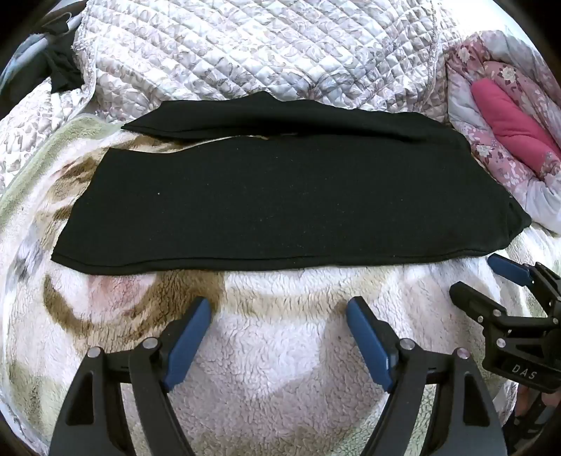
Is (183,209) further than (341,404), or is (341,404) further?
(183,209)

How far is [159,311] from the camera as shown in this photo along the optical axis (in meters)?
0.108

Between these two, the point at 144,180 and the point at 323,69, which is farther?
the point at 323,69

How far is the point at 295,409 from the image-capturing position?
8.0 cm

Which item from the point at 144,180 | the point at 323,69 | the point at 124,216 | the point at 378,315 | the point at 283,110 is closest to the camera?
the point at 378,315

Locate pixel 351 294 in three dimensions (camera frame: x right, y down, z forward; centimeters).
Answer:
(4.4, 3.2, 11.9)

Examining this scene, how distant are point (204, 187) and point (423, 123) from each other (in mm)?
388

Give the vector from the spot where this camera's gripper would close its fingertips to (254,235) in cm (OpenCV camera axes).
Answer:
(-1.4, -3.8, 0.3)

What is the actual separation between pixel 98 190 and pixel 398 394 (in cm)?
26.6

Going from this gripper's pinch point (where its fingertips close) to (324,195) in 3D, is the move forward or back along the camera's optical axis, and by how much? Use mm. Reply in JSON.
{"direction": "forward", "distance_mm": 31}

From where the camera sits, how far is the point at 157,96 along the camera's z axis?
0.979 feet

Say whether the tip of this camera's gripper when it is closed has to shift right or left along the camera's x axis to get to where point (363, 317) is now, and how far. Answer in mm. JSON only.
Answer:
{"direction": "right", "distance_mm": 39}

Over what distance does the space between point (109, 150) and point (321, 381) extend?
1.003ft

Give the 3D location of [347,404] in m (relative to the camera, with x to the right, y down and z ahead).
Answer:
(0.035, 0.082, 0.081)

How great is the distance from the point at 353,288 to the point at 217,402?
0.325ft

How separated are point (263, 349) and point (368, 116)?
0.329 m

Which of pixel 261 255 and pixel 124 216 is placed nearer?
pixel 261 255

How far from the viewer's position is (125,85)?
0.259 metres

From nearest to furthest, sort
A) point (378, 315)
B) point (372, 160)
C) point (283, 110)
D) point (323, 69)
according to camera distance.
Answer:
point (378, 315), point (372, 160), point (283, 110), point (323, 69)

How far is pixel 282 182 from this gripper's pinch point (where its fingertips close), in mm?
94

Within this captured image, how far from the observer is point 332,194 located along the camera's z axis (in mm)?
164

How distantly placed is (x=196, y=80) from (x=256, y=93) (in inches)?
4.84

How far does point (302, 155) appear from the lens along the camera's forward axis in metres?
0.210

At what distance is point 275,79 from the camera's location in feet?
1.042

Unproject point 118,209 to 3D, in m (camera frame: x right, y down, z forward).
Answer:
(-0.141, -0.028, 0.152)

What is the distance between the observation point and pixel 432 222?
0.481 feet

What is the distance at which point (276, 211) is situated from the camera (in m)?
0.148
